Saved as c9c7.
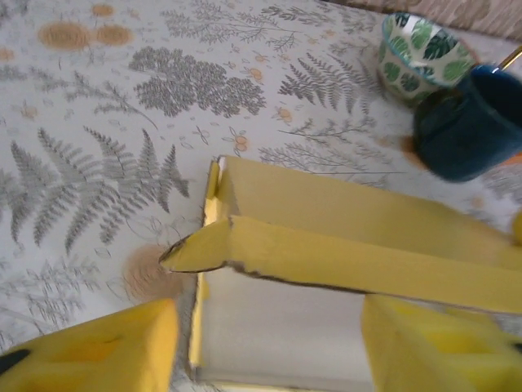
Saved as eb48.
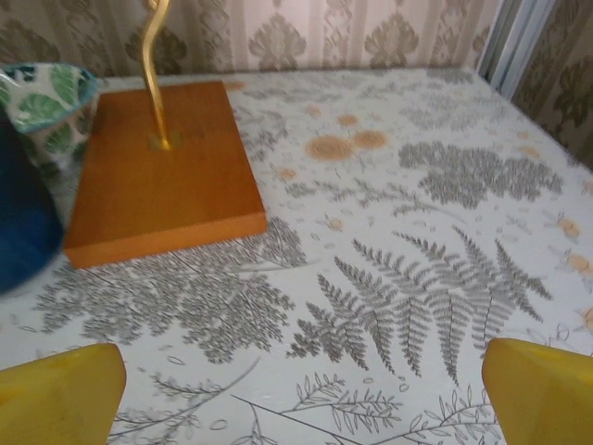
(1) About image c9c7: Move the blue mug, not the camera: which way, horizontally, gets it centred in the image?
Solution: Left
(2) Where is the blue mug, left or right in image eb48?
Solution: Left
